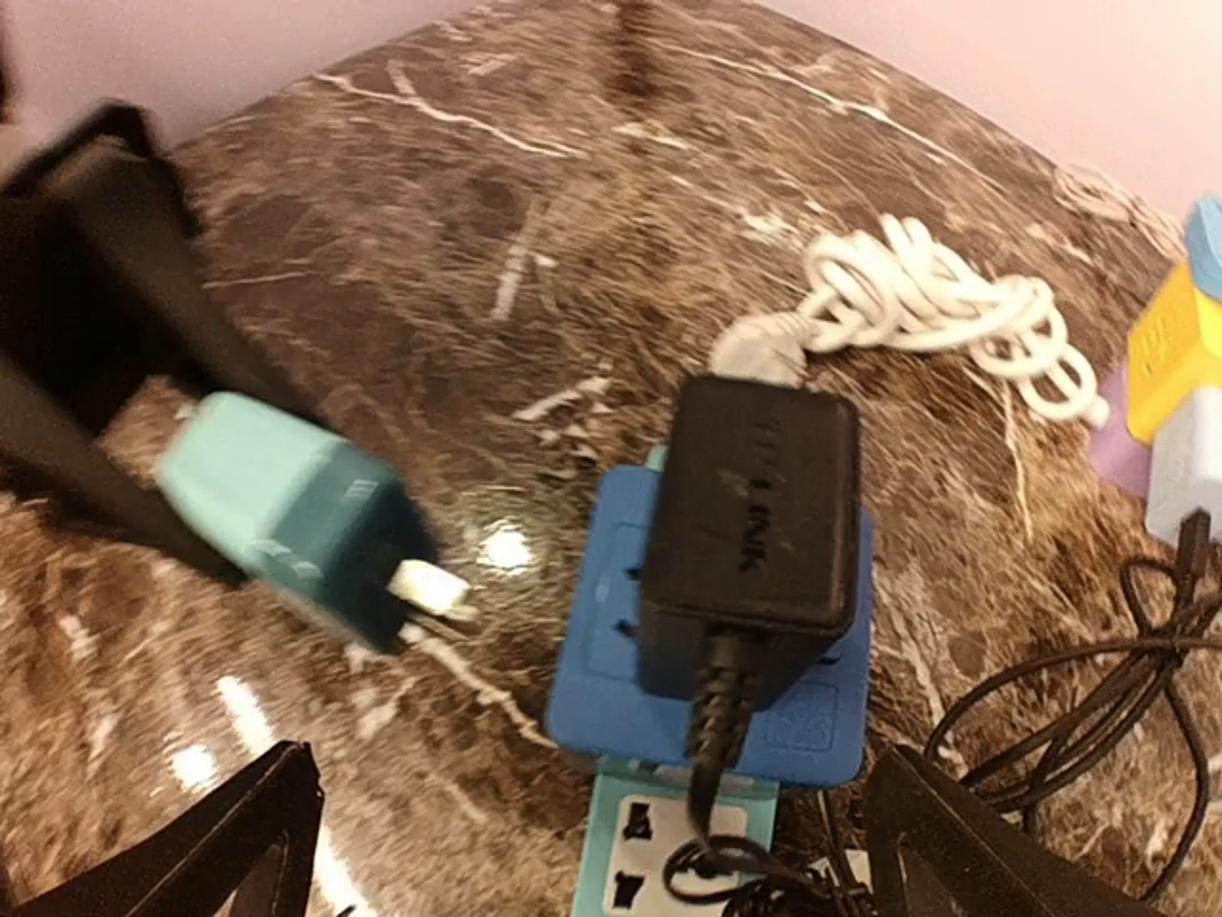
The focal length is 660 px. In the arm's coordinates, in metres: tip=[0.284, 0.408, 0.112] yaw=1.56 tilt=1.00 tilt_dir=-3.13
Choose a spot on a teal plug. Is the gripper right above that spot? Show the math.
Teal plug: pixel (316, 516)
Spot straight below the gripper: (606, 804)
Offset right in the image ≈ -0.042 m
Offset up in the image ≈ 0.038 m
Image right, in the arm's axes = (cos(yaw), sin(yaw)) = (cos(1.56), sin(1.56)) = (0.011, 1.000)
Image up, in the arm's axes = (-sin(yaw), cos(yaw)) = (-1.000, 0.011)
Move = offset right × image right + offset up × image up = -0.042 × (0.011, 1.000) + 0.038 × (-1.000, 0.011) = (-0.038, -0.042) m
Target = tip + move = (0.284, 0.408) + (-0.038, -0.042) = (0.246, 0.366) m
Distance to move = √((-0.038)² + (-0.042)²) = 0.057 m
Lined up (within 0.02 m)? 0.057 ≥ 0.02, so no
